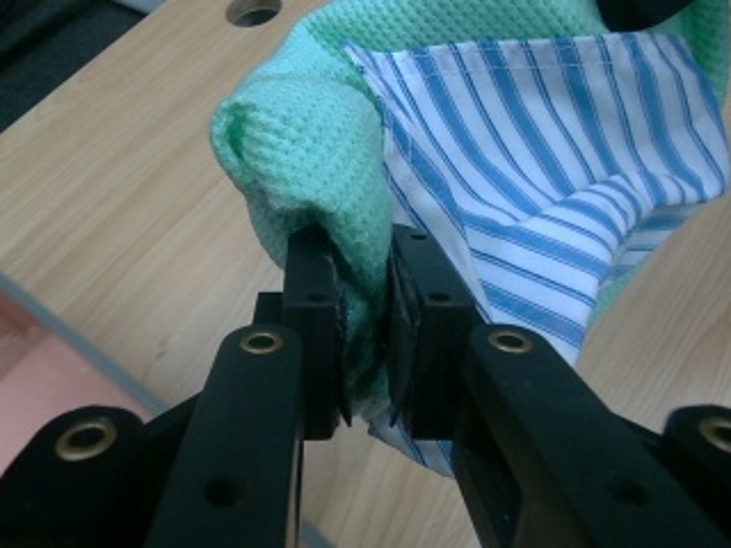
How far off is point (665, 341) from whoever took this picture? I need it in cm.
26 centimeters

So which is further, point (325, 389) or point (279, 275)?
point (279, 275)

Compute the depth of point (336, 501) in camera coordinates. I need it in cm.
23 centimeters

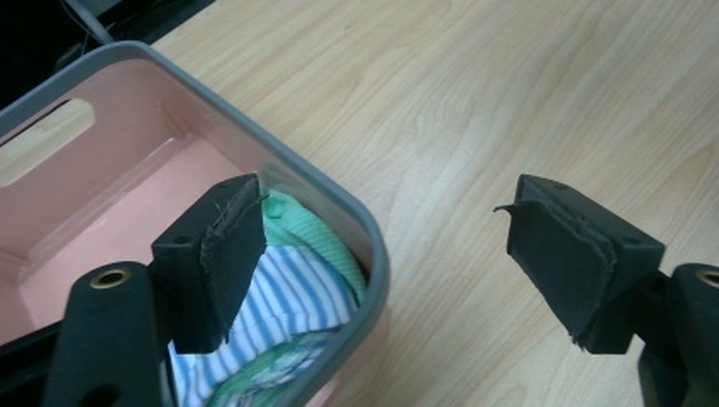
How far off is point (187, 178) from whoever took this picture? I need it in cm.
29 centimeters

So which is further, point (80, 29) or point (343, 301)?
point (80, 29)

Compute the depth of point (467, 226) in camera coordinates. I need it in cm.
23 centimeters

